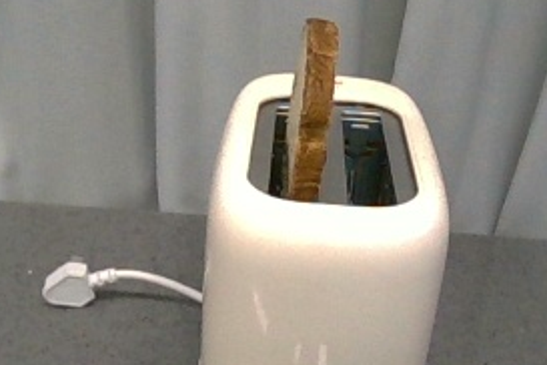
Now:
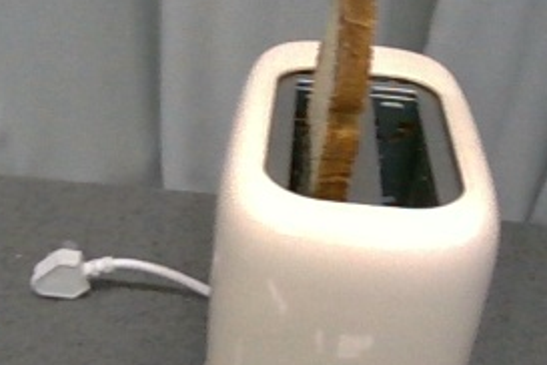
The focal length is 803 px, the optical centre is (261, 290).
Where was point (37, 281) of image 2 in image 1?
[47, 291]
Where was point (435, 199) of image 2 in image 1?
[394, 199]
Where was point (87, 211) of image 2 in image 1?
[90, 231]
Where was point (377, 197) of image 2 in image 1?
[345, 200]
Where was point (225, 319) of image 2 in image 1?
[216, 313]
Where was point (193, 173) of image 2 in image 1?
[186, 196]
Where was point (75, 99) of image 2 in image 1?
[78, 130]
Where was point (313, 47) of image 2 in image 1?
[290, 77]
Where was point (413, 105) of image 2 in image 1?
[378, 126]
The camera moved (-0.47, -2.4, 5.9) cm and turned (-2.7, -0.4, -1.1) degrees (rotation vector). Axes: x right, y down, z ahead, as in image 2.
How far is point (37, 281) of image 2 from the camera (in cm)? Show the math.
Same point in image 1: (47, 291)
Lens distortion: small
Without the rotation = (47, 291) rotated by (2.7, 0.4, 1.1) degrees = (53, 249)
Disparity in y = 249 − 281 = -32 px
Pixels from centre = 249 − 290 = -41 px
Depth = (focal length × move down − pixels from centre × move ahead) / disparity = (803 × (-2.4) − (-41) × 5.9) / (-32) = (-1927.2 − (-241.9)) / (-32) = -1685.3 / (-32) = 52.7 cm
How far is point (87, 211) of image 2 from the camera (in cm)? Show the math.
Same point in image 1: (90, 231)
Lens distortion: small
Without the rotation = (90, 231) rotated by (2.7, 0.4, 1.1) degrees = (97, 190)
Disparity in y = 190 − 211 = -21 px
Pixels from centre = 190 − 290 = -100 px
Depth = (focal length × move down − pixels from centre × move ahead) / disparity = (803 × (-2.4) − (-100) × 5.9) / (-21) = (-1927.2 − (-590)) / (-21) = -1337.2 / (-21) = 63.7 cm
